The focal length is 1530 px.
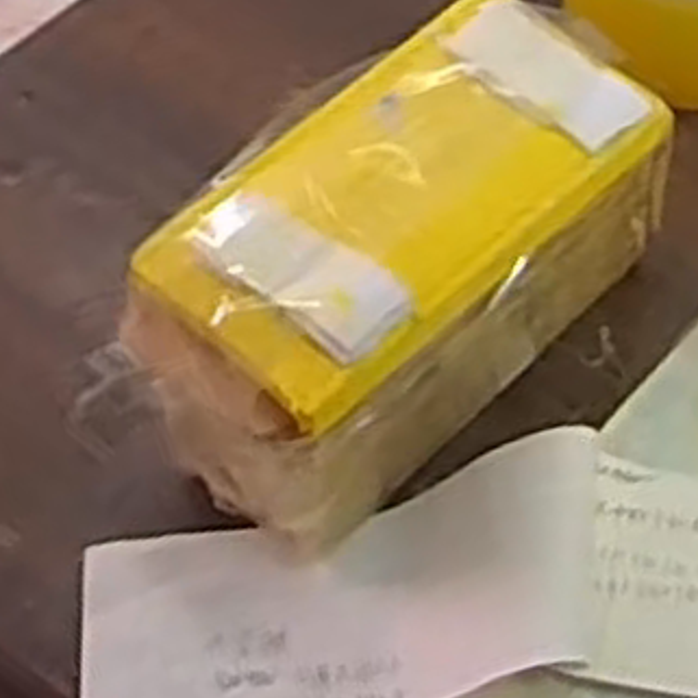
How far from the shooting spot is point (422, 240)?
432mm

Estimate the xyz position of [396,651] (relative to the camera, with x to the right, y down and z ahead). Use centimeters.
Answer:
(1.4, 8.8, 44.6)

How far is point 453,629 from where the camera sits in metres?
0.44

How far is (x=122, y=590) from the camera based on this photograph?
1.538 ft

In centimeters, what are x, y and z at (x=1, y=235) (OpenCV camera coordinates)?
(-12.7, -4.1, 57.8)

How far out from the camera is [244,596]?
46.6cm

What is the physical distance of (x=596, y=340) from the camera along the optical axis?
1.669 feet

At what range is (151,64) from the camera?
622mm

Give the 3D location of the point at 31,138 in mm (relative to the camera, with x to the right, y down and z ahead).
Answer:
(-121, -81, 608)

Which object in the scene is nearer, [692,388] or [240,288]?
[240,288]

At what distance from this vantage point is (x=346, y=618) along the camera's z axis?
45.6 cm

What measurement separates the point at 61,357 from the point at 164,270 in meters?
0.12

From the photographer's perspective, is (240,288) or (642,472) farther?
(642,472)

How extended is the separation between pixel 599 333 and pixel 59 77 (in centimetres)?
25.0

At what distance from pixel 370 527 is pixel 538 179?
0.385 ft

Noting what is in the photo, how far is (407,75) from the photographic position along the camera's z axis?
47.4 centimetres

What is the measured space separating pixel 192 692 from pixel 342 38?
0.28 meters

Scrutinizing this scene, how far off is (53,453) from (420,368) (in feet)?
0.48

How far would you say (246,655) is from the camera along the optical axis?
17.91 inches

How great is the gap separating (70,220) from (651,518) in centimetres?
24.7

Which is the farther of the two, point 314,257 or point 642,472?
point 642,472
